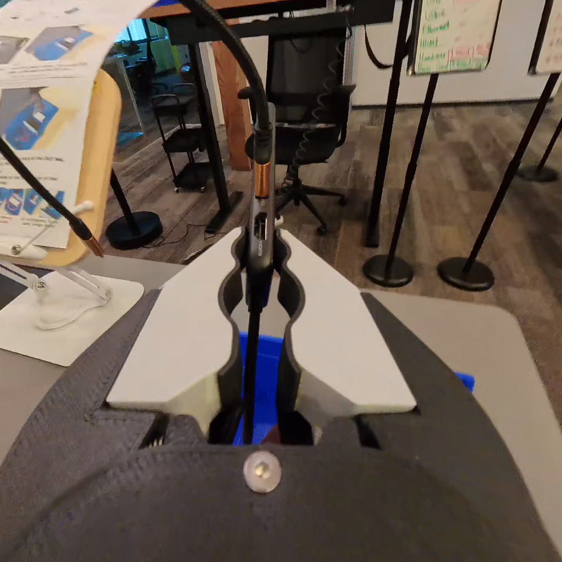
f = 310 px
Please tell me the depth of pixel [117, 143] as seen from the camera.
3.460 m
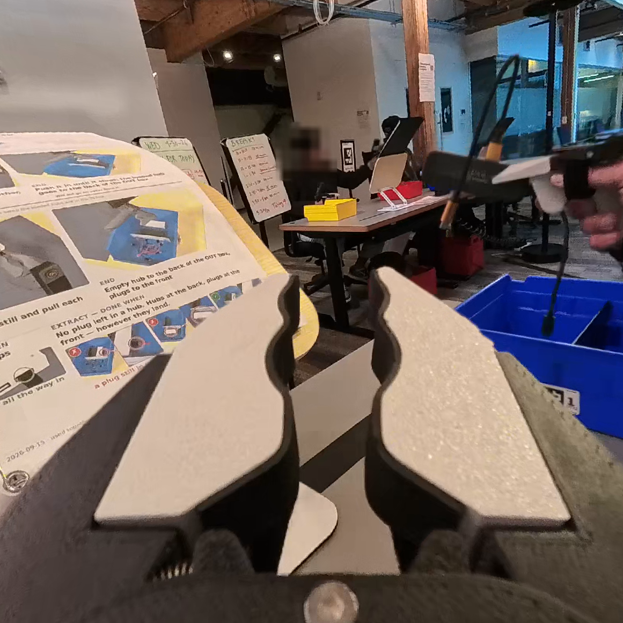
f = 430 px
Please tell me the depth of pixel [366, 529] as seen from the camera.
0.383 m
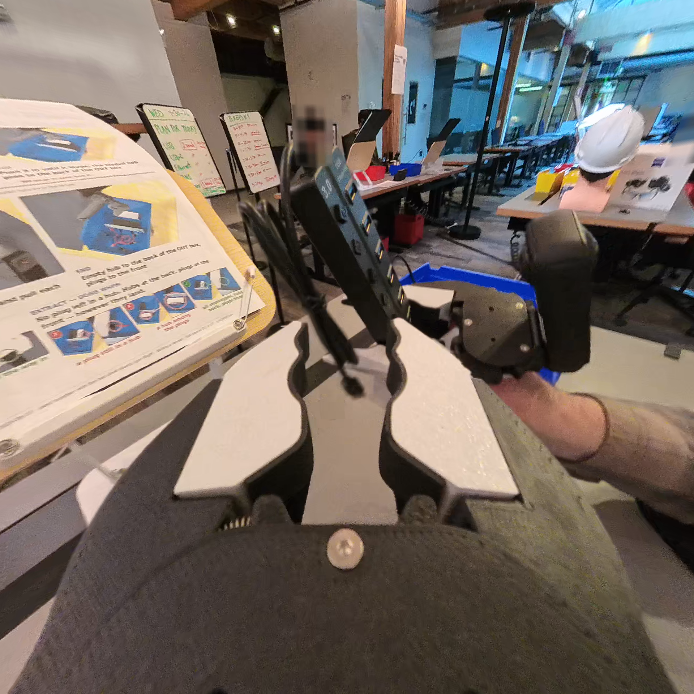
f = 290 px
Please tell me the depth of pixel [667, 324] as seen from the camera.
1.930 m
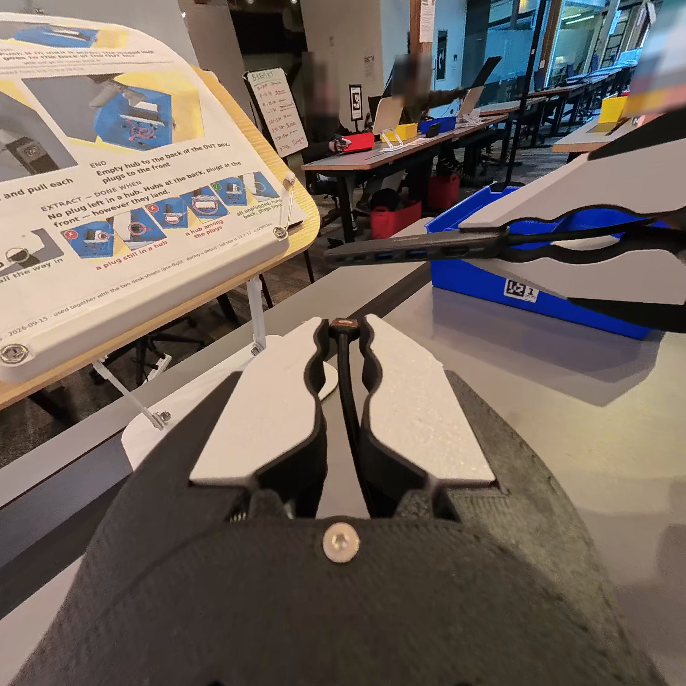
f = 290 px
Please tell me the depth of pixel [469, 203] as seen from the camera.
0.475 m
